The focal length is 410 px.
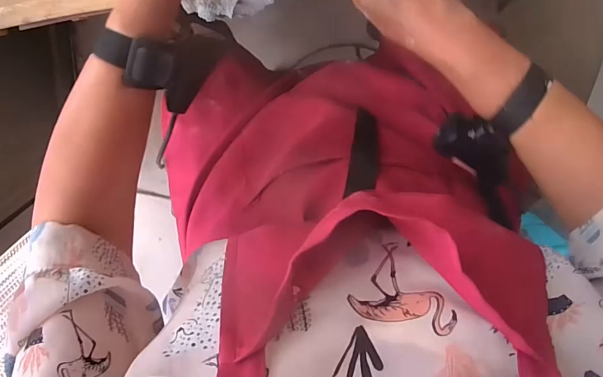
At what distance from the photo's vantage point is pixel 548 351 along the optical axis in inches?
6.74

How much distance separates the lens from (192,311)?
225 mm

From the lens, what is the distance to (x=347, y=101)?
1.451ft

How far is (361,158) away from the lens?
35.4cm

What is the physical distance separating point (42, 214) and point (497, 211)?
388mm

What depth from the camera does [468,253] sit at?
0.219 m

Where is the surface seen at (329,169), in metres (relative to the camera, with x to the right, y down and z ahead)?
(0.023, -0.015, 0.345)

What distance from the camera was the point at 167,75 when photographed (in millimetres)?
256

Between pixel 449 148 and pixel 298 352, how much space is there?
0.206 m

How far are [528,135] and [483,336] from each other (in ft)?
0.519

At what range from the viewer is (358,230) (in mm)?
256

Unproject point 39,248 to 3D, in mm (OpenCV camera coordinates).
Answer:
(-176, 47, 236)

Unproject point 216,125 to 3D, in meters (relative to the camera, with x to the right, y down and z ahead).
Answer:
(-0.095, -0.070, 0.450)

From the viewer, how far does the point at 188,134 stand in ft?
1.447

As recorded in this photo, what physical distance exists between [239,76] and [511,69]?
32.4 centimetres

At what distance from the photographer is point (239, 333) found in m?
0.197

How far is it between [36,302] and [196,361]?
4.10 inches

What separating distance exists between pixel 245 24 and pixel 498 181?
0.677 m
